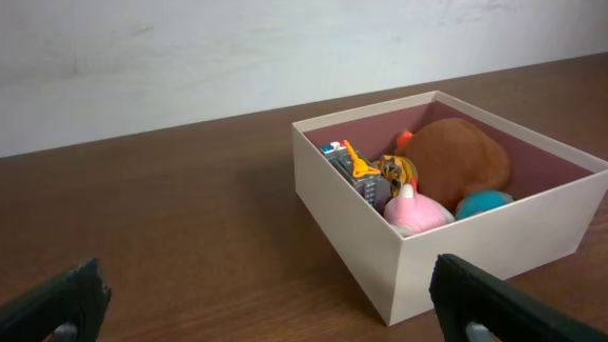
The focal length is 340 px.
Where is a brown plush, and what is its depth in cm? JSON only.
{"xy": [459, 159], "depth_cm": 32.0}
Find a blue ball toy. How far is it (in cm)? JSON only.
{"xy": [485, 200], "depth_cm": 28.8}
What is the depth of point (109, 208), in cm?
41.9
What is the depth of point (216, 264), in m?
0.328
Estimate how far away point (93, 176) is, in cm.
49.0
